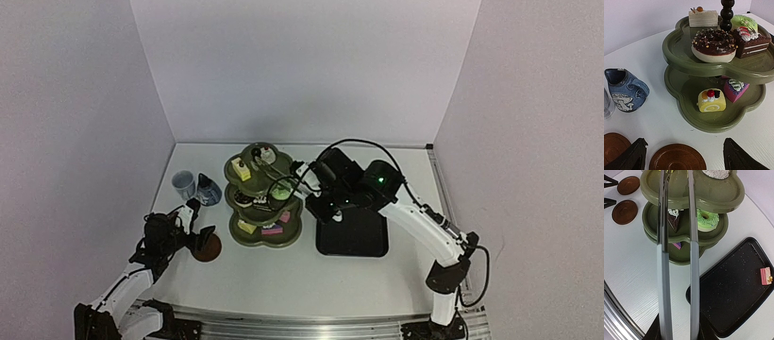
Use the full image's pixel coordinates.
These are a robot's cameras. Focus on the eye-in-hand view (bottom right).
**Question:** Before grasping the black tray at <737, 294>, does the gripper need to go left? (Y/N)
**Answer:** N

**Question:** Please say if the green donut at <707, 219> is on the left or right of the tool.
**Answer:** Right, no doubt.

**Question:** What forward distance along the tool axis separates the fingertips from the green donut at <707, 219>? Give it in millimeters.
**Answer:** 207 millimeters ahead.

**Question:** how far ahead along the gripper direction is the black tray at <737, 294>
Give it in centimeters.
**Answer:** Something like 22.9 centimeters.

